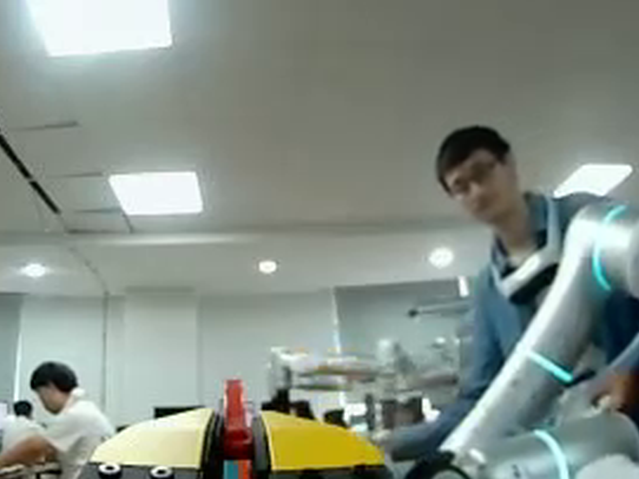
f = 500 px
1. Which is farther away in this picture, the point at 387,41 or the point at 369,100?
point at 369,100
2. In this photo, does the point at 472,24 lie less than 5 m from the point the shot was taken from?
yes
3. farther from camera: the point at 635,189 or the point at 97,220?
point at 635,189
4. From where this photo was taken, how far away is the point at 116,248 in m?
4.03
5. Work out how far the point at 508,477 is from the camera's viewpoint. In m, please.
0.38
